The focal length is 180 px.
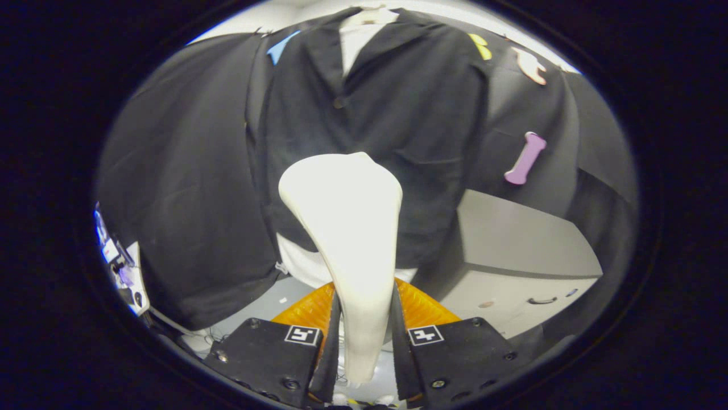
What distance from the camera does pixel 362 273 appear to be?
0.393 feet

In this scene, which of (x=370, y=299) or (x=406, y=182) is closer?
(x=370, y=299)

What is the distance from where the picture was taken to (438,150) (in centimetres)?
21.9

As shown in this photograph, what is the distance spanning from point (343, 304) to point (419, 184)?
19.6cm

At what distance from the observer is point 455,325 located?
63 millimetres

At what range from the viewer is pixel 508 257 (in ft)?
0.70

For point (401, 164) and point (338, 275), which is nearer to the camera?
point (338, 275)

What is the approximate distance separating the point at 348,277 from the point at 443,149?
0.683 feet

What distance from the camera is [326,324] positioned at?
7.6 cm

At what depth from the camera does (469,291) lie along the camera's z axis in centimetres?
22.7

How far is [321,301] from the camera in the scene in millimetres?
101

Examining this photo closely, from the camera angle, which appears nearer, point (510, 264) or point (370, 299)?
point (370, 299)

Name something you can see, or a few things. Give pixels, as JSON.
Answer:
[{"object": "dark jacket", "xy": [387, 131]}, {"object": "cream garment steamer", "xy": [343, 227]}]

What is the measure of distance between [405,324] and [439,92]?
0.27m

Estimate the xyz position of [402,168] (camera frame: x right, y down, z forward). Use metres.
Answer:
(0.044, -0.061, 0.236)

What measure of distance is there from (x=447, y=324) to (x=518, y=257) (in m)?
0.25

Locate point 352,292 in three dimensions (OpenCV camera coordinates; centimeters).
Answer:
(-1.1, 6.6, 11.2)

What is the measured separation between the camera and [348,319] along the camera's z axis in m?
0.10
